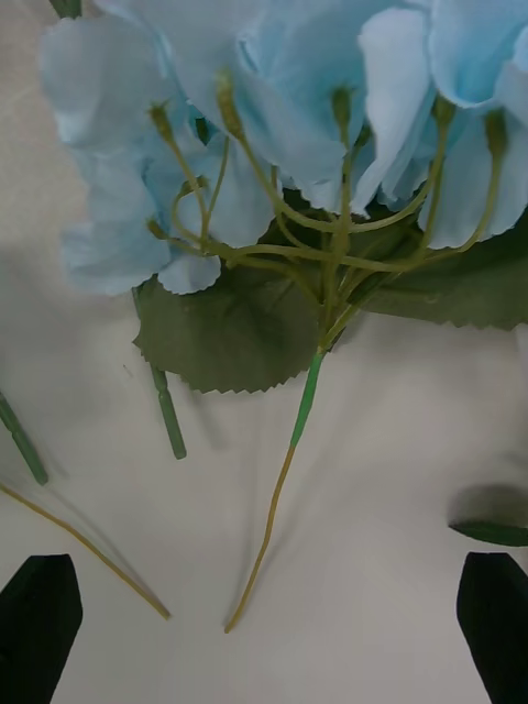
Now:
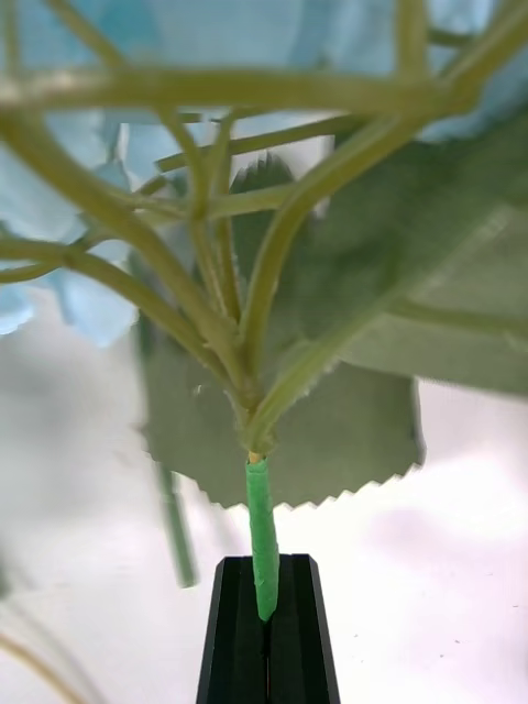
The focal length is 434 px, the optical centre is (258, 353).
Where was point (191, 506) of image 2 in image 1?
[181, 400]
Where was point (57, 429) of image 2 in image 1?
[72, 346]
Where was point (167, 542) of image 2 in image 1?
[165, 431]
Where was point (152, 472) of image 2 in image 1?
[148, 375]
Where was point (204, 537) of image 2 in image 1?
[192, 424]
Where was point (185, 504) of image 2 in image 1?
[176, 398]
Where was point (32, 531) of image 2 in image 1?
[61, 431]
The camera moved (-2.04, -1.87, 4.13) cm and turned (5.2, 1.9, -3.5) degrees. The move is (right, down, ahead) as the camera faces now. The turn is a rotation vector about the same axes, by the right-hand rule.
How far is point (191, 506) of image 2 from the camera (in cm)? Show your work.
Match in image 1: (181, 400)
Lens distortion: small
Without the rotation = (181, 400) rotated by (-5.2, -1.9, 3.5) degrees = (161, 435)
Disparity in y = 435 − 506 = -71 px
Pixels from centre = 435 − 353 = 82 px
Depth = (focal length × move down − pixels from centre × move ahead) ÷ disparity = (434 × (-1.87) − 82 × 4.13) ÷ (-71) = (-811.58 − 338.66) ÷ (-71) = -1150.24 ÷ (-71) = 16.2 cm
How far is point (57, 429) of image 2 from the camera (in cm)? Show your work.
Match in image 1: (72, 346)
Lens distortion: small
Without the rotation = (72, 346) rotated by (-5.2, -1.9, 3.5) degrees = (54, 374)
Disparity in y = 374 − 429 = -55 px
Pixels from centre = 374 − 353 = 21 px
Depth = (focal length × move down − pixels from centre × move ahead) ÷ disparity = (434 × (-1.87) − 21 × 4.13) ÷ (-55) = (-811.58 − 86.73) ÷ (-55) = -898.31 ÷ (-55) = 16.3 cm
